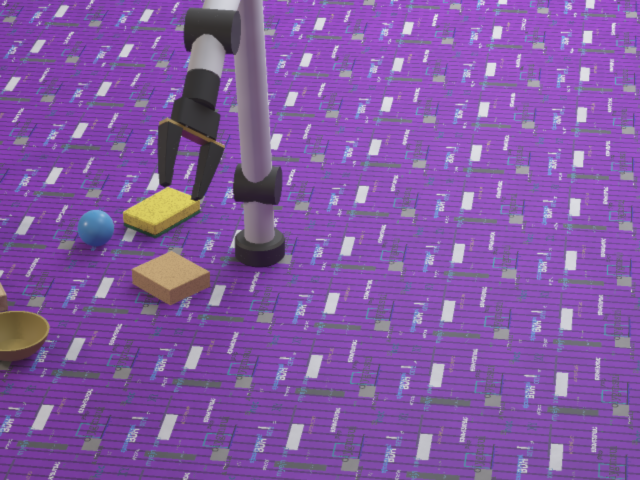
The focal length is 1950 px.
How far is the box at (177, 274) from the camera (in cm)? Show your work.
Real size ≈ 8.9 cm
Opposite edges: (144, 290), (197, 265)
Size in pixels = √((197 − 144)² + (290 − 265)²) = 59 px
Distance = focal length × real size / size in pixels = 1950 × 8.9 / 59 = 294.2 cm
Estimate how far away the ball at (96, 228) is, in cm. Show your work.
Real size ≈ 5.4 cm
Opposite edges: (96, 210), (96, 245)
Size in pixels = 245 − 210 = 35 px
Distance = focal length × real size / size in pixels = 1950 × 5.4 / 35 = 300.9 cm
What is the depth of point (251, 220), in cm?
297.4
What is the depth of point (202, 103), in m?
2.528
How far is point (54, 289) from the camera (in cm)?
294.6
